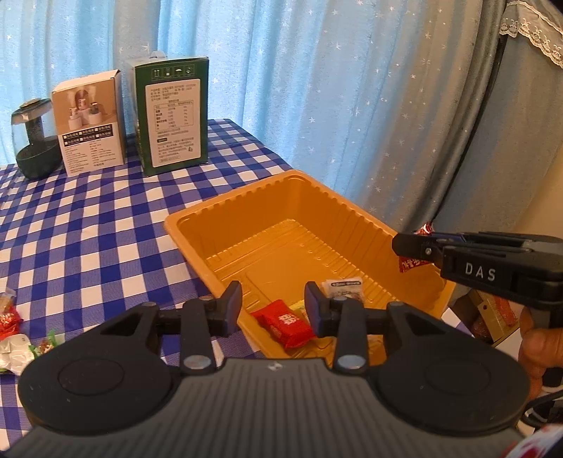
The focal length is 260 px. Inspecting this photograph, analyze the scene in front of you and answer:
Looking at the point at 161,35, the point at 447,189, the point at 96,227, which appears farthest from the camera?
the point at 447,189

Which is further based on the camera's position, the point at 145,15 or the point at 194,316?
the point at 145,15

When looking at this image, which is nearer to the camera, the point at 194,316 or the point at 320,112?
the point at 194,316

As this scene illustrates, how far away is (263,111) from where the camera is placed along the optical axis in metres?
0.798

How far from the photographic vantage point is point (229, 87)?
66.9cm

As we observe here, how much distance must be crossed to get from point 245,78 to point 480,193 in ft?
3.228

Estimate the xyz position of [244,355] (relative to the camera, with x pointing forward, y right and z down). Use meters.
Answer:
(0.230, -0.029, 0.128)

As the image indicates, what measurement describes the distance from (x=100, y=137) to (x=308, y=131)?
2.107 ft

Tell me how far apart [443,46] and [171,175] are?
3.490 ft

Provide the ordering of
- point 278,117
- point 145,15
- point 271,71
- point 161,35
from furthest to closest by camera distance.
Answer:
point 278,117 > point 271,71 > point 161,35 > point 145,15

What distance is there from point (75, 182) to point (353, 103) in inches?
32.46

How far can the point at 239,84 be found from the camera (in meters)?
0.674

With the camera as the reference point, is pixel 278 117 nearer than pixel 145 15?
No

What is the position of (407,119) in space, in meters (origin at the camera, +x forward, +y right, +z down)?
(0.921, 0.551, -0.425)

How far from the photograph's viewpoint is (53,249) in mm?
276

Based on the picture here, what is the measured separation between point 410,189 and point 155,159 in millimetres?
1050

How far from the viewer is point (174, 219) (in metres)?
0.270

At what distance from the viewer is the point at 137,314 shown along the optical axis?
8.3 centimetres

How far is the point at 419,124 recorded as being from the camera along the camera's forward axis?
3.008 feet

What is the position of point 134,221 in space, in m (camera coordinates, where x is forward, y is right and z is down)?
(0.345, -0.203, -0.002)

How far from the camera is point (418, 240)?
17.5cm

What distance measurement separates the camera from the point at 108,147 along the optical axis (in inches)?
16.86

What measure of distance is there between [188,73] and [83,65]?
0.506 m
